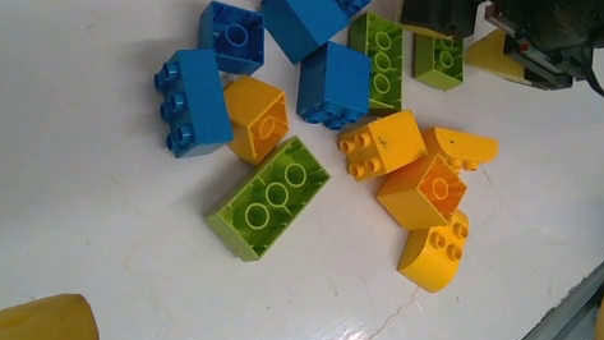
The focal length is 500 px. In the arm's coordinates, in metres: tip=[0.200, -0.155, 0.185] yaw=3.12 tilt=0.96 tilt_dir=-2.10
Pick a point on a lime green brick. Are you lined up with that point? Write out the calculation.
Lime green brick: pixel (438, 60)
Spot straight below the gripper: (130, 316)
Error right in the picture ≈ 0.183 m
Error up in the picture ≈ 0.170 m
Picture right, in the arm's axes = (cos(yaw), sin(yaw)) = (cos(3.12), sin(3.12)) = (-1.000, 0.022)
Picture up, in the arm's axes = (-sin(yaw), cos(yaw)) = (-0.022, -1.000)
Move = error right × picture right + error up × picture up = 0.183 × (-1.000, 0.022) + 0.170 × (-0.022, -1.000) = (-0.187, -0.166) m
New position = tip + move = (0.200, -0.155) + (-0.187, -0.166) = (0.013, -0.321) m
Length of the move = √((-0.187)² + (-0.166)²) = 0.250 m
Lined up (within 0.02 m)? 0.250 ≥ 0.02, so no
